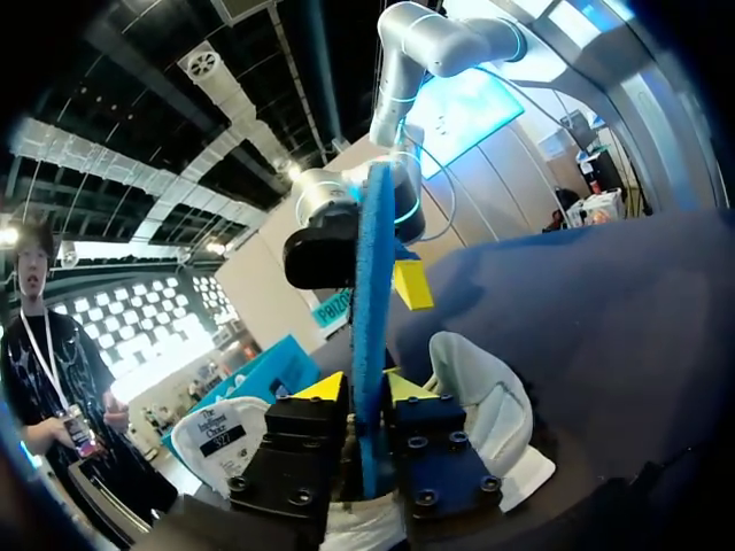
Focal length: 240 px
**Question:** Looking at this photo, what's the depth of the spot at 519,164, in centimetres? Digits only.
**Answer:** 196.7

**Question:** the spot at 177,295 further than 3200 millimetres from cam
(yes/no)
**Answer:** yes

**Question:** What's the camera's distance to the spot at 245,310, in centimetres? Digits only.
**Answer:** 248.1

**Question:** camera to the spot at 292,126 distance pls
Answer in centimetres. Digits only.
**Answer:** 501.9

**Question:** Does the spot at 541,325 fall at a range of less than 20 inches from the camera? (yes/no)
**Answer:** yes

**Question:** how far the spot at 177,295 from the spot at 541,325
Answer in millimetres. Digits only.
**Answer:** 8273

